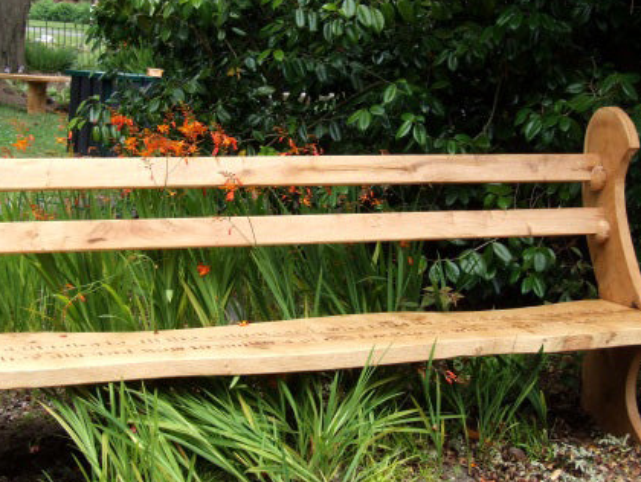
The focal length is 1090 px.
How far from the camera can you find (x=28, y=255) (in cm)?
366

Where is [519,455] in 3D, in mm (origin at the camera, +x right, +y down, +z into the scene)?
(662, 713, 3589)

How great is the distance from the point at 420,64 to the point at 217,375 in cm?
206

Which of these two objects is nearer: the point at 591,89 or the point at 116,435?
the point at 116,435

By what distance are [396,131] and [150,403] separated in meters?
1.89

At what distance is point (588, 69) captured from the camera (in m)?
4.69

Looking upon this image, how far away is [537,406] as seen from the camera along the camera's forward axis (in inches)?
146

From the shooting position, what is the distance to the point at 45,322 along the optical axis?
12.1ft

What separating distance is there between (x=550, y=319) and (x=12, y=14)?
1298 centimetres

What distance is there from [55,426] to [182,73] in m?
2.07

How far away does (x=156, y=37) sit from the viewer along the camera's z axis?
530 centimetres

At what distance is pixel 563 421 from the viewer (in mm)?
4021

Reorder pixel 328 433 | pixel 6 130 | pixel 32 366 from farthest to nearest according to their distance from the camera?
pixel 6 130
pixel 328 433
pixel 32 366

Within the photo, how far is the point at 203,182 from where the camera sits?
342 centimetres

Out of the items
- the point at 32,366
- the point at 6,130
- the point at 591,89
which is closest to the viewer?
the point at 32,366

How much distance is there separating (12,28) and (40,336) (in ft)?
42.3

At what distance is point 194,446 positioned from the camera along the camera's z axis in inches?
124

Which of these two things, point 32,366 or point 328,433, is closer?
point 32,366

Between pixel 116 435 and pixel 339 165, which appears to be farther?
pixel 339 165

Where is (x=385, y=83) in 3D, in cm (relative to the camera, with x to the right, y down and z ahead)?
(28, -69, 477)

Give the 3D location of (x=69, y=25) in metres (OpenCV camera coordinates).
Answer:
(-7.67, -6.59, 33.38)

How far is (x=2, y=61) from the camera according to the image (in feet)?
49.3

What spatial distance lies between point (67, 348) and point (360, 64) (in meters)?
2.34
